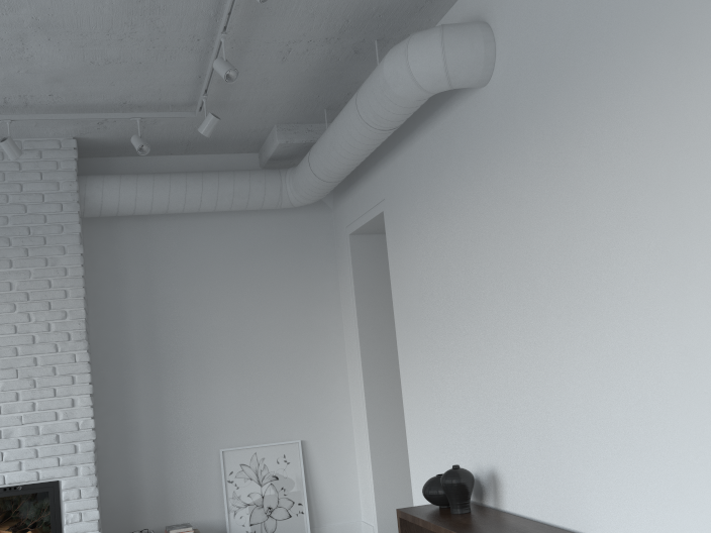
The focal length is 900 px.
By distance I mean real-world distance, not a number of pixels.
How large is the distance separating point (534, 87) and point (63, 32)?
240cm

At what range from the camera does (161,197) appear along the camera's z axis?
6609mm

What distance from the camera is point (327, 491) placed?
7.09 metres

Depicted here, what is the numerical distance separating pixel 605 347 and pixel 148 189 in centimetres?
408

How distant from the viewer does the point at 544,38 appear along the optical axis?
379 centimetres

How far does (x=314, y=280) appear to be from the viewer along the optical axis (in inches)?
288

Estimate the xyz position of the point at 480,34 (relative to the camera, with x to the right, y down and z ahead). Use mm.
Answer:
(590, -1096, 4247)

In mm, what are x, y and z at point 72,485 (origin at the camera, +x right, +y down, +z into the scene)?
(-1919, 1481, 6056)

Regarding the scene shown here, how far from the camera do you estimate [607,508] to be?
3.53 m

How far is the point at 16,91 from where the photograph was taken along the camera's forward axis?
211 inches

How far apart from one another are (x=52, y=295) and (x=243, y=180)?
162 centimetres

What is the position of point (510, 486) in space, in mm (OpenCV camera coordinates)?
(763, 1081, 4391)

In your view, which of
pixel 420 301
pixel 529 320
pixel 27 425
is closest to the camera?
pixel 529 320

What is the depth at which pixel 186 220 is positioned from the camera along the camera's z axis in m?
7.10

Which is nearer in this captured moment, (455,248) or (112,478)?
(455,248)

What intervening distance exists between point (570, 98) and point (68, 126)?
380 cm

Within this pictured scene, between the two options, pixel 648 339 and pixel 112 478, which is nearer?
pixel 648 339

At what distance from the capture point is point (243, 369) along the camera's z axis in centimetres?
705

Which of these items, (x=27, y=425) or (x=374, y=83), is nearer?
(x=374, y=83)

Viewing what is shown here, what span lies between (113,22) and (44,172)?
2.11 m

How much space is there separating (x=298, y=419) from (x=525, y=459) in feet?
10.4

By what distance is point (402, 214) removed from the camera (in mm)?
5717

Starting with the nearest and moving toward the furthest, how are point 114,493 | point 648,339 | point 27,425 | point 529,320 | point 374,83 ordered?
point 648,339 < point 529,320 < point 374,83 < point 27,425 < point 114,493
